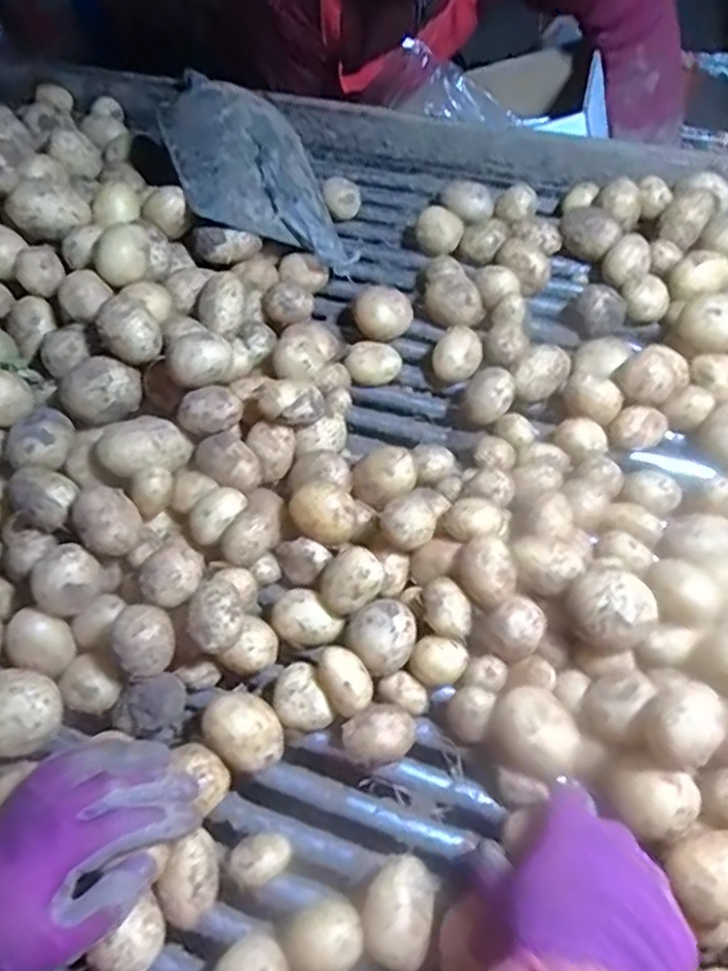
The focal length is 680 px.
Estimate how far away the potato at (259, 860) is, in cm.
43.5
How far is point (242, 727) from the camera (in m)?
0.442
